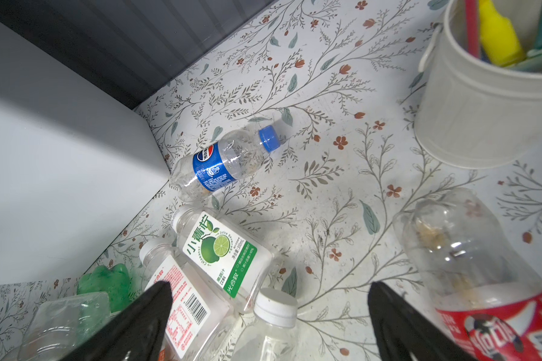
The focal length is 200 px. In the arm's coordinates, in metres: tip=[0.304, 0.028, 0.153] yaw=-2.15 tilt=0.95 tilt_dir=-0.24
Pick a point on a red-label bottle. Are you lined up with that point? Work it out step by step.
Red-label bottle: at (480, 282)
Where the gripper would land if it went straight down: (325, 280)
Error right in the image ≈ 0.105 m
Error up in the image ≈ 0.002 m
Image right, in the arm's axes = (cos(yaw), sin(yaw)) = (cos(-2.15), sin(-2.15)) = (-0.547, -0.837)
Image up, in the arm's axes = (-sin(yaw), cos(yaw)) = (0.837, -0.547)
Move = error right × image right + error up × image up = 0.105 × (-0.547, -0.837) + 0.002 × (0.837, -0.547) = (-0.056, -0.089) m
Target = tip + move = (0.304, 0.028) + (-0.056, -0.089) = (0.248, -0.061) m
Length of the move = √((-0.056)² + (-0.089)²) = 0.105 m
Lined up (within 0.02 m)? 0.105 ≥ 0.02, so no
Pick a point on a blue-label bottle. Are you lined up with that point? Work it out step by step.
Blue-label bottle: at (222, 163)
Where the gripper would land if it went straight down: (325, 280)
Error right in the image ≈ -0.102 m
Error up in the image ≈ 0.125 m
Image right, in the arm's axes = (cos(yaw), sin(yaw)) = (cos(-2.15), sin(-2.15)) = (-0.547, -0.837)
Image up, in the arm's axes = (-sin(yaw), cos(yaw)) = (0.837, -0.547)
Move = error right × image right + error up × image up = -0.102 × (-0.547, -0.837) + 0.125 × (0.837, -0.547) = (0.160, 0.017) m
Target = tip + move = (0.304, 0.028) + (0.160, 0.017) = (0.464, 0.045) m
Length of the move = √(0.160² + 0.017²) = 0.161 m
Lined up (within 0.02 m)? 0.161 ≥ 0.02, so no
